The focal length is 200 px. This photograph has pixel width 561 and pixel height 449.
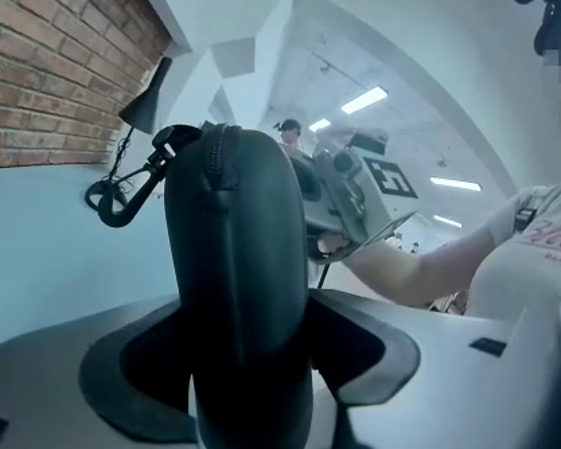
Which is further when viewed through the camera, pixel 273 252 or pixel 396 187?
pixel 396 187

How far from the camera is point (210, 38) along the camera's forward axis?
661mm

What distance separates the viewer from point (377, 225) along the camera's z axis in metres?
0.162

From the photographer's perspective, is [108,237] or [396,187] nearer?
[396,187]

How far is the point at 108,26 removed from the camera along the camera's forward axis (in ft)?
1.002

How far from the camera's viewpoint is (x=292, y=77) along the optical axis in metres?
2.828

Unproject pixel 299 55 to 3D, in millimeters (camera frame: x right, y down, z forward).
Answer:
(325, -2261, 2195)

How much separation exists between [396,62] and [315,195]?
1476 millimetres

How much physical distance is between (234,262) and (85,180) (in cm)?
80.0

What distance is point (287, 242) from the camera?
0.088m

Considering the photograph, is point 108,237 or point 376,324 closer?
point 376,324

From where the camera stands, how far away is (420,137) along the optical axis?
2.733 metres

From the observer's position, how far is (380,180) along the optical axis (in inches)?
6.63

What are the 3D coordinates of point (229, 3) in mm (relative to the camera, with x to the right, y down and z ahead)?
(-211, -1046, 604)

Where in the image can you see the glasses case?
(230, 238)

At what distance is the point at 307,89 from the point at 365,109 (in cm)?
104.3

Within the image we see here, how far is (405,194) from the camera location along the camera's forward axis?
0.175 metres

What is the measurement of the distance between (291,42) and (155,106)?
2517mm
